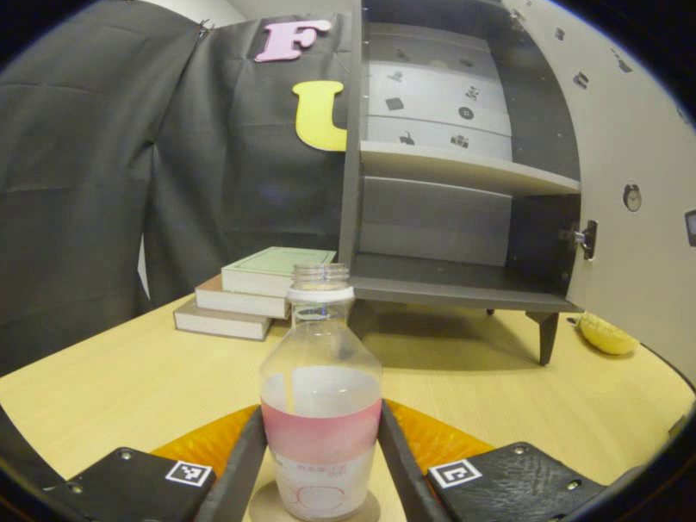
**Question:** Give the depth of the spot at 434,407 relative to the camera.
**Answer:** Roughly 0.288 meters.

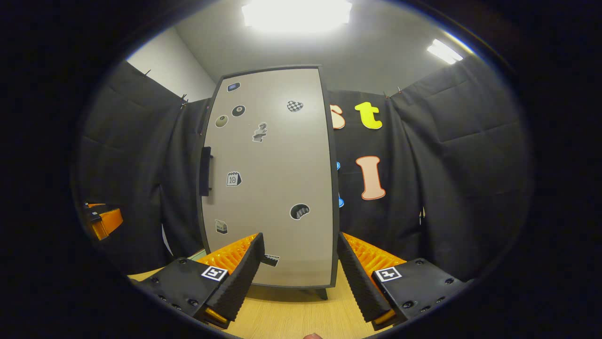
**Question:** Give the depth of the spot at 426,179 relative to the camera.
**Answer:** Roughly 0.682 meters.

